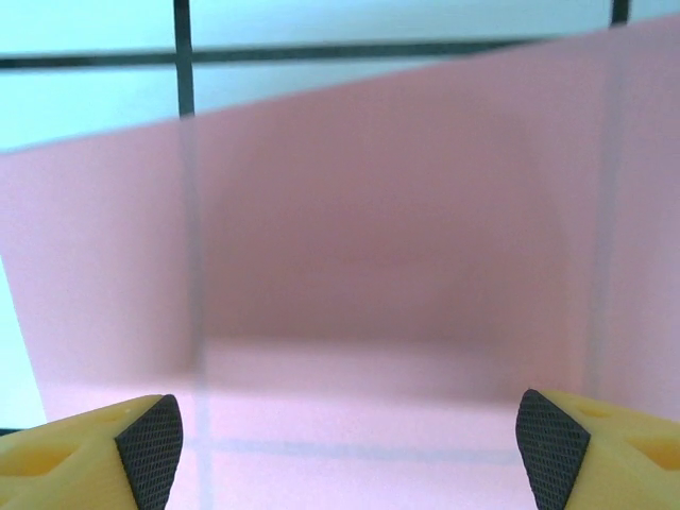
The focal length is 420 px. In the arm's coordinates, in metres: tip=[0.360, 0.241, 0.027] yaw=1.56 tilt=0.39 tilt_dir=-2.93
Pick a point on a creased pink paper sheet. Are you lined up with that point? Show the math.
Creased pink paper sheet: at (347, 268)
Spot straight below the gripper: (353, 387)
Error right in the image ≈ -0.001 m
Error up in the image ≈ 0.031 m
Image right, in the arm's axes = (cos(yaw), sin(yaw)) = (cos(1.56), sin(1.56)) = (0.011, 1.000)
Image up, in the arm's axes = (-sin(yaw), cos(yaw)) = (-1.000, 0.011)
Move = error right × image right + error up × image up = -0.001 × (0.011, 1.000) + 0.031 × (-1.000, 0.011) = (-0.031, -0.001) m
Target = tip + move = (0.360, 0.241) + (-0.031, -0.001) = (0.329, 0.240) m
Length of the move = √((-0.031)² + (-0.001)²) = 0.031 m
Lined up (within 0.02 m)? 0.031 ≥ 0.02, so no
